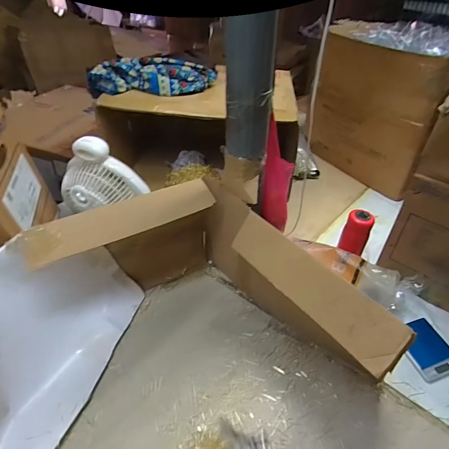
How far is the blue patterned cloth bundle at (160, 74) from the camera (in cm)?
105.8
